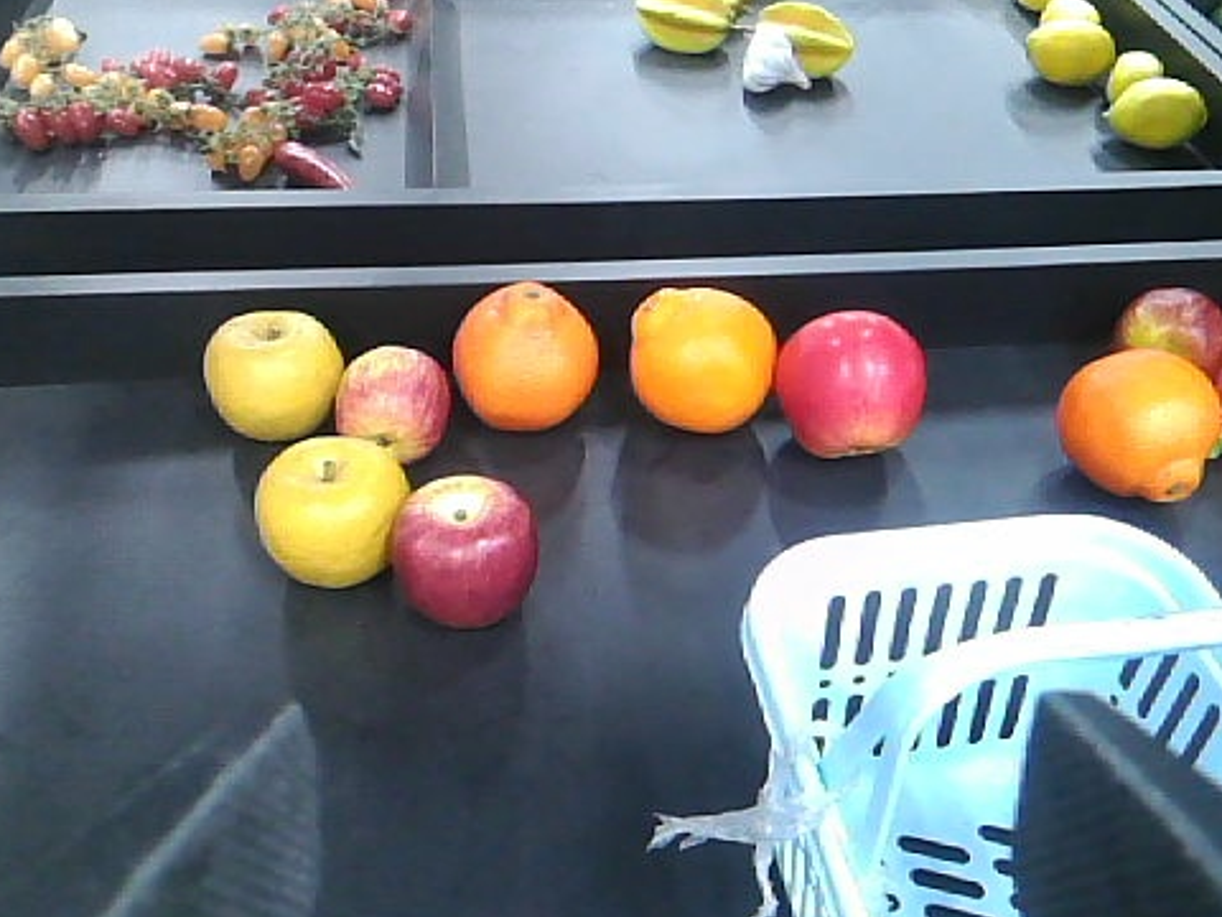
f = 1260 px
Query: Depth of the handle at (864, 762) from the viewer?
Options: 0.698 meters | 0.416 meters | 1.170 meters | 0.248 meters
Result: 0.416 meters
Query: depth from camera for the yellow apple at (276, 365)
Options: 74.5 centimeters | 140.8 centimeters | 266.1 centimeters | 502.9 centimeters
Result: 74.5 centimeters
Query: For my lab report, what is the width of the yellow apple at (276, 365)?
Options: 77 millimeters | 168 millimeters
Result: 77 millimeters
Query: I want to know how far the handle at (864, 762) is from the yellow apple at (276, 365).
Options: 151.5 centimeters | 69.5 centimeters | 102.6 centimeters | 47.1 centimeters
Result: 47.1 centimeters
